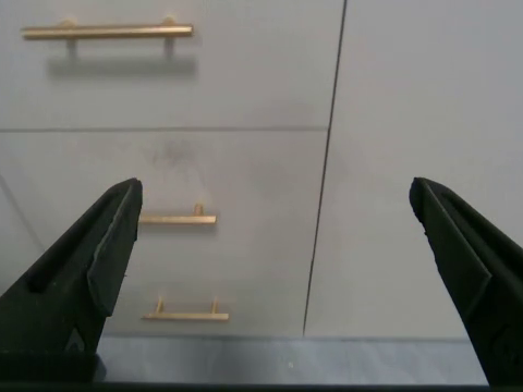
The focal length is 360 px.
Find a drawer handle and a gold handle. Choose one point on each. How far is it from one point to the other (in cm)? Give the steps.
Drawer handle: pixel (214, 316), depth ≈ 64.1 cm
Gold handle: pixel (168, 31), depth ≈ 30.3 cm
Gap across the image ≈ 35.8 cm
Depth gap = 64.1 - 30.3 = 33.8 cm
Distance = √(gap across the image² + depth gap²) = √(35.8² + 33.8²) = 49.2 cm
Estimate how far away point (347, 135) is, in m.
0.403
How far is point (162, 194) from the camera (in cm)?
46.3
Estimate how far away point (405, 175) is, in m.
0.443
